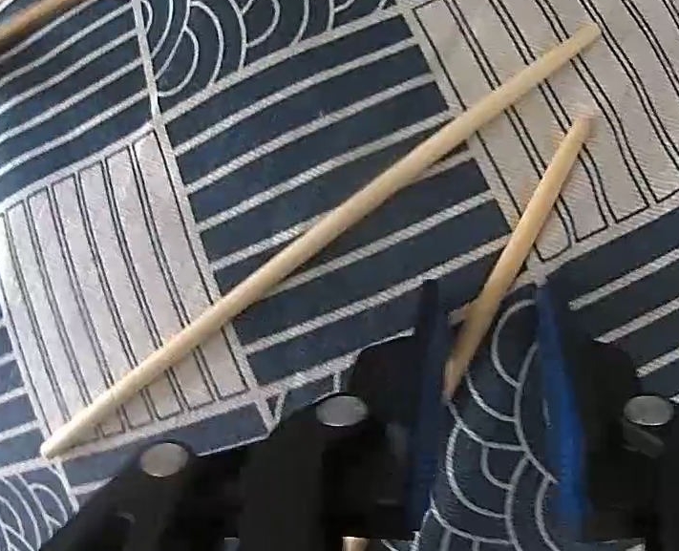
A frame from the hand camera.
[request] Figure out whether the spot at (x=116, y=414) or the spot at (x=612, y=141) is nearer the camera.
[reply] The spot at (x=612, y=141).
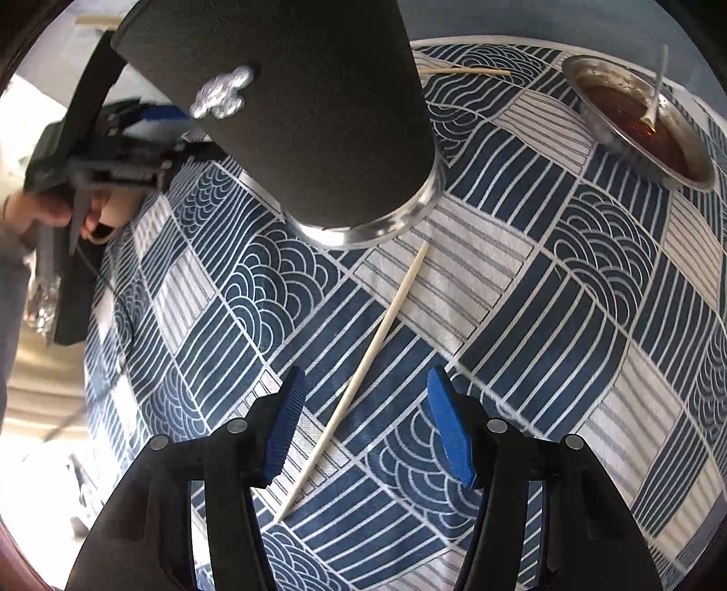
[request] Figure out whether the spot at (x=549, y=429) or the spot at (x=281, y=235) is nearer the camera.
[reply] The spot at (x=549, y=429).
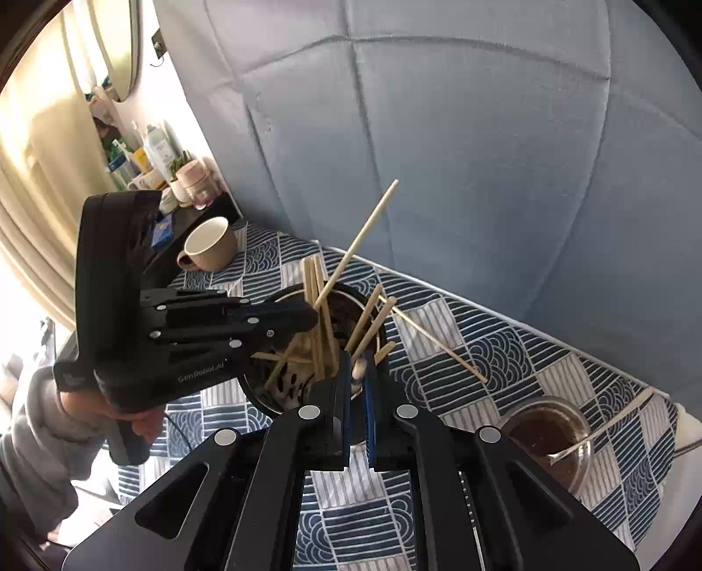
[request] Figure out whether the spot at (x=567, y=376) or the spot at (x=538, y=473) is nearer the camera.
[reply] The spot at (x=538, y=473).
